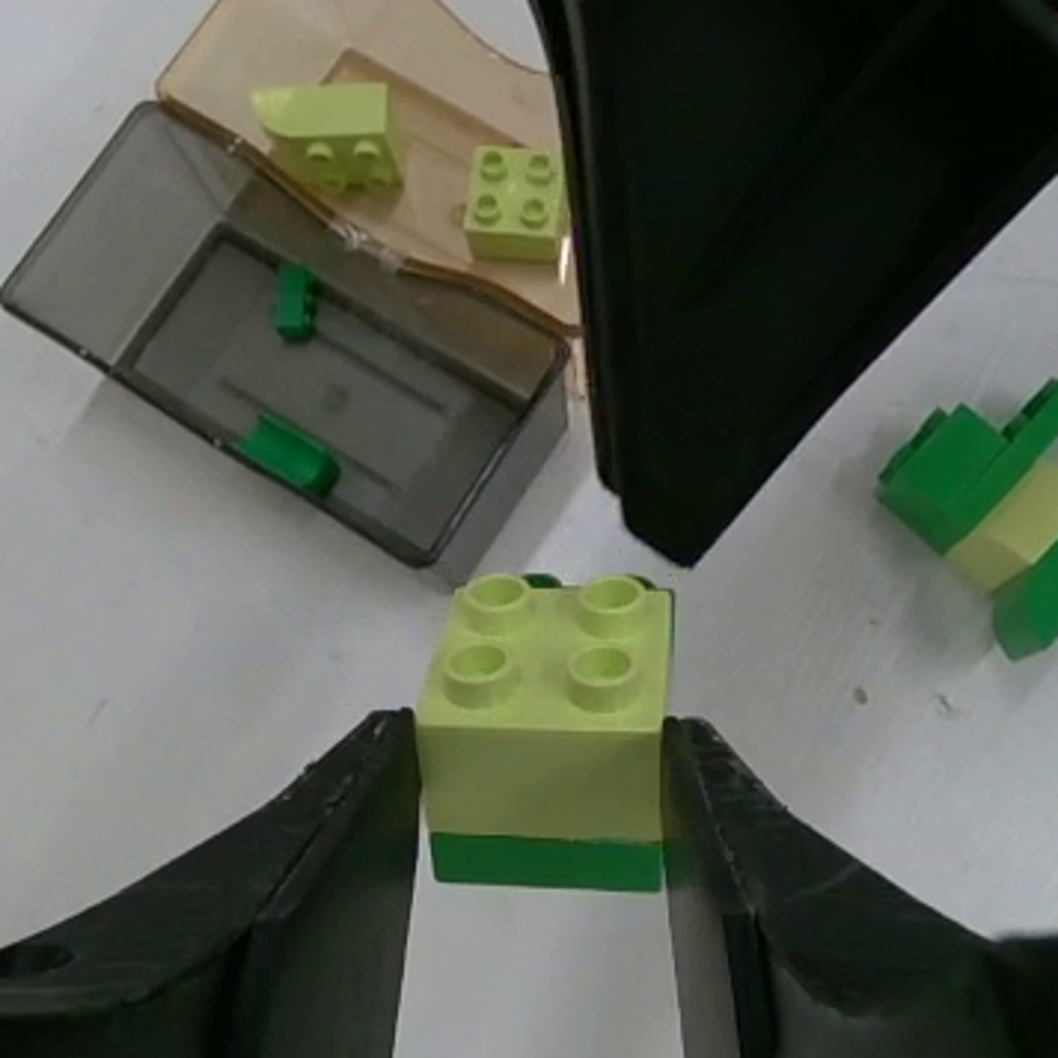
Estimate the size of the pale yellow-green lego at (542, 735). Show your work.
Actual span: about 3.2 cm
Edges: (540, 836), (546, 589)
Span in pixels = sqrt((546 - 540)^2 + (836 - 589)^2) = 247 px
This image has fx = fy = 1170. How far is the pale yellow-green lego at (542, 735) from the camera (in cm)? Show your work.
Distance from the camera = focal length * actual span / span in pixels = 1170 * 3.2 / 247 = 15.2 cm
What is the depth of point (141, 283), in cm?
39.7
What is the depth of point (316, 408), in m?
0.403
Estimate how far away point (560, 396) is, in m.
0.355
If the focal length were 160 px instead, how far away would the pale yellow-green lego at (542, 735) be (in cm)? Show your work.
Distance from the camera = focal length * actual span / span in pixels = 160 * 3.2 / 247 = 2.1 cm
